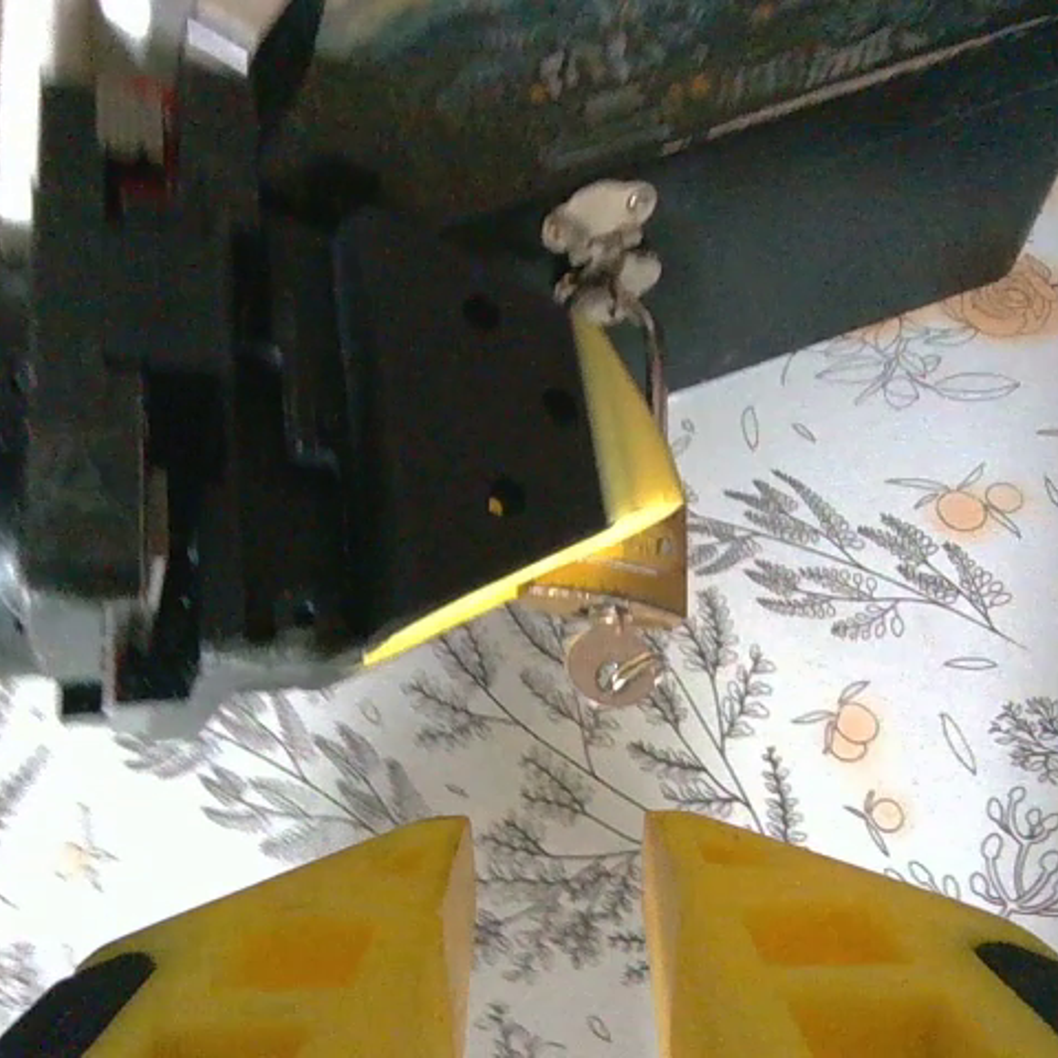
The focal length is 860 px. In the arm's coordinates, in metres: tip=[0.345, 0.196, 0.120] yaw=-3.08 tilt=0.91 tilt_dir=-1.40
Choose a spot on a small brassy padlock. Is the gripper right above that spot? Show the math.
Small brassy padlock: pixel (633, 569)
Going straight down, the gripper lands at: (623, 905)
Gap right in the image ≈ 0.009 m
Gap up in the image ≈ 0.050 m
Image right, in the arm's axes = (cos(yaw), sin(yaw)) = (cos(-3.08), sin(-3.08)) = (-0.998, -0.062)
Image up, in the arm's axes = (-sin(yaw), cos(yaw)) = (0.062, -0.998)
Move = gap right × image right + gap up × image up = 0.009 × (-0.998, -0.062) + 0.050 × (0.062, -0.998) = (-0.006, -0.050) m
New position = tip + move = (0.345, 0.196) + (-0.006, -0.050) = (0.339, 0.146) m
Distance to move = √((-0.006)² + (-0.050)²) = 0.050 m
Lined up (within 0.02 m)? 0.050 ≥ 0.02, so no
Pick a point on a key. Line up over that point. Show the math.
Key: pixel (605, 657)
Going straight down, the gripper lands at: (623, 905)
Gap right in the image ≈ 0.003 m
Gap up in the image ≈ 0.037 m
Image right, in the arm's axes = (cos(yaw), sin(yaw)) = (cos(-3.08), sin(-3.08)) = (-0.998, -0.062)
Image up, in the arm's axes = (-sin(yaw), cos(yaw)) = (0.062, -0.998)
Move = gap right × image right + gap up × image up = 0.003 × (-0.998, -0.062) + 0.037 × (0.062, -0.998) = (-0.001, -0.037) m
New position = tip + move = (0.345, 0.196) + (-0.001, -0.037) = (0.344, 0.159) m
Distance to move = √((-0.001)² + (-0.037)²) = 0.037 m
Lined up already (within 0.02 m)? 0.037 ≥ 0.02, so no
